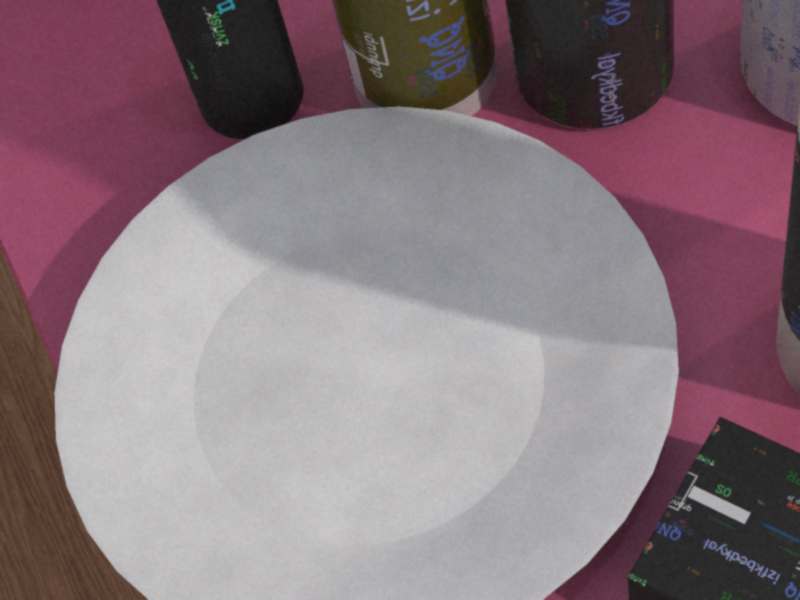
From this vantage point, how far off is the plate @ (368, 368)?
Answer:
approximately 72.4 centimetres
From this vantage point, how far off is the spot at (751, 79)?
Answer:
approximately 76.1 centimetres
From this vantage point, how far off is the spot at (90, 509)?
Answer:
approximately 68.8 centimetres
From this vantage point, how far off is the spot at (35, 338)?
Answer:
approximately 167.4 centimetres
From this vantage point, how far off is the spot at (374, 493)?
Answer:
approximately 69.3 centimetres
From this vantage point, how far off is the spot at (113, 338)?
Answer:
approximately 73.5 centimetres
